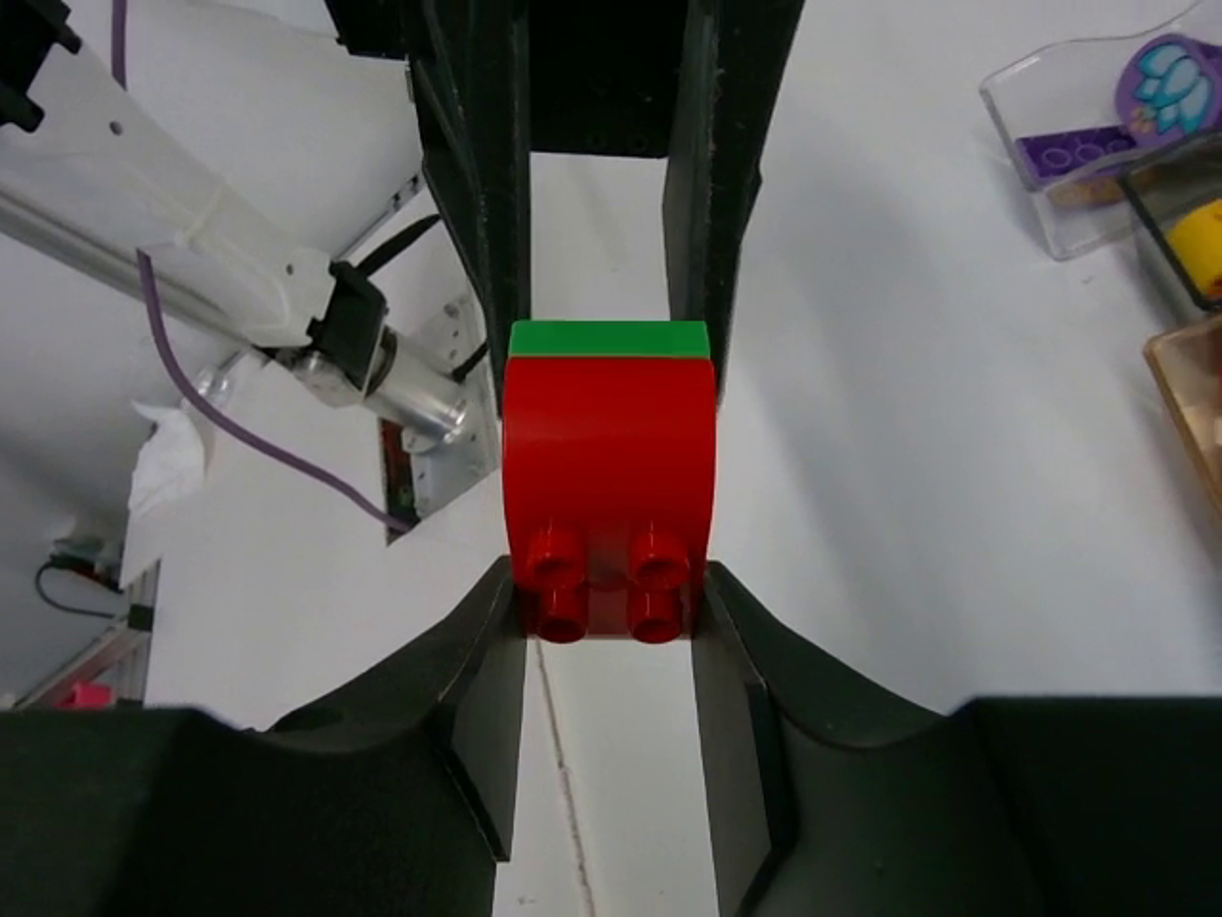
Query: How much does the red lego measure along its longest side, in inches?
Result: 2.1 in
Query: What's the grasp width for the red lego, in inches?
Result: 1.2 in
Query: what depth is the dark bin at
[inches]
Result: 12.6 in
